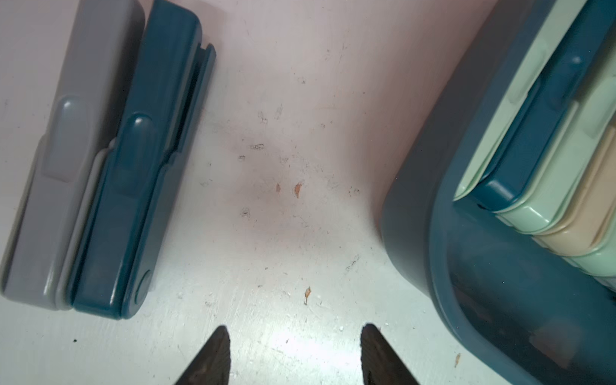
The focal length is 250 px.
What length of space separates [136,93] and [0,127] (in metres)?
0.087

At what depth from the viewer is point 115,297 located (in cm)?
10.9

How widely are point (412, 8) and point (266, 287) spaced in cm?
19.3

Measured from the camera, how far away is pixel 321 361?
0.163 metres

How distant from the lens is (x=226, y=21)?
0.483ft

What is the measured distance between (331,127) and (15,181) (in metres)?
0.178

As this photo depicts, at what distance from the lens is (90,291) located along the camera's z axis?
106 mm

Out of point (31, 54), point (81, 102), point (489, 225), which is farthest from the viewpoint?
point (489, 225)

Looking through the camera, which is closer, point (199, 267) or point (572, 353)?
point (199, 267)

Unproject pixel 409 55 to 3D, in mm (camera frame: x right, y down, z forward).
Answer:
(66, -84, 174)

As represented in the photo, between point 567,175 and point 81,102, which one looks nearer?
point 81,102

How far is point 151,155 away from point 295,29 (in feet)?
0.361

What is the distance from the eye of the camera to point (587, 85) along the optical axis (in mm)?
147

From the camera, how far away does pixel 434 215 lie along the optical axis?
0.095m

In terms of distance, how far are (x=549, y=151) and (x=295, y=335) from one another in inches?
6.78

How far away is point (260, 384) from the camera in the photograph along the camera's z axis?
0.154 meters

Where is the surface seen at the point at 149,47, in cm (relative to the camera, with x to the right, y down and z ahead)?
(-7.1, -6.0, 10.9)

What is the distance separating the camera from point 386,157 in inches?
6.74

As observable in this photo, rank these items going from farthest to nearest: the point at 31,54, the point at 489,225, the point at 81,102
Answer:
1. the point at 489,225
2. the point at 31,54
3. the point at 81,102

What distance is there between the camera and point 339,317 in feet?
0.542

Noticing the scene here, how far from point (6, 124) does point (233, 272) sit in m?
0.141

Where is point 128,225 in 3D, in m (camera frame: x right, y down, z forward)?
(-0.082, 0.014, 0.109)

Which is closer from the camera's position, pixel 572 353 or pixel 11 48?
pixel 11 48
